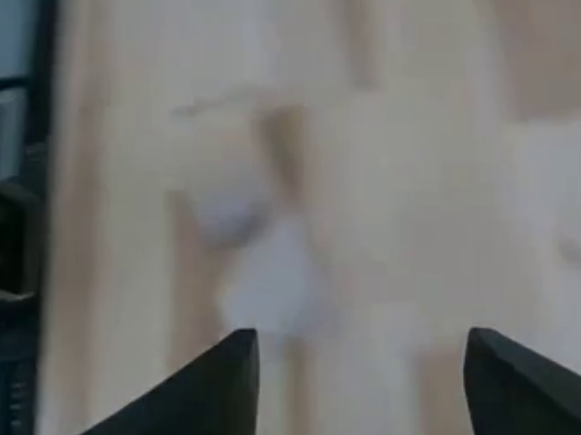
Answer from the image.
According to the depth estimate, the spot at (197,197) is 22.8 centimetres from the camera.
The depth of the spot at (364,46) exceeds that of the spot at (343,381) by 4.4 centimetres.
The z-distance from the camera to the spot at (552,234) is 18.2 centimetres.
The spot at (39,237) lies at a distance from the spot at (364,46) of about 15.2 centimetres.
